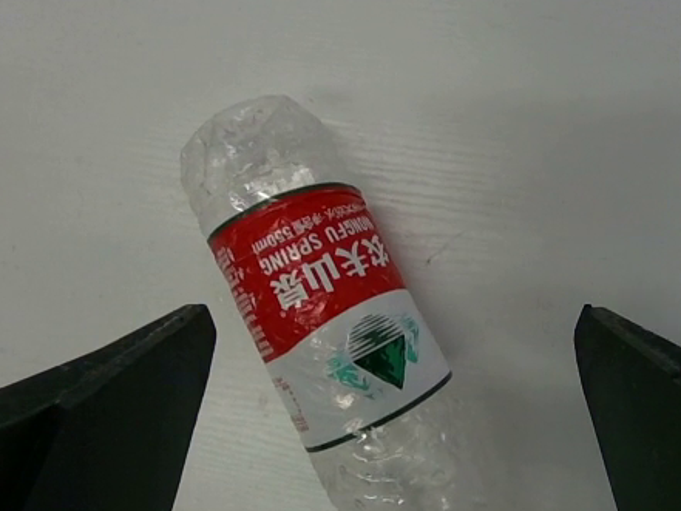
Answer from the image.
Estimate the camera's range to the red-labelled bottle near (337, 358). 21.3cm
please estimate depth for pixel (254, 257) 22.2cm
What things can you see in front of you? I can see a clear plastic bottle with a red and white label on a pale surface, with two dark gripper fingers at the edges.
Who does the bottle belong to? I can't tell from the photo who owns the bottle.
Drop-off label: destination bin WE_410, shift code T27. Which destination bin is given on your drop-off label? The destination bin is WE_410.
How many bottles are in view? One bottle.
How far off is pixel (603, 249) from whoever took this picture? 25.1cm
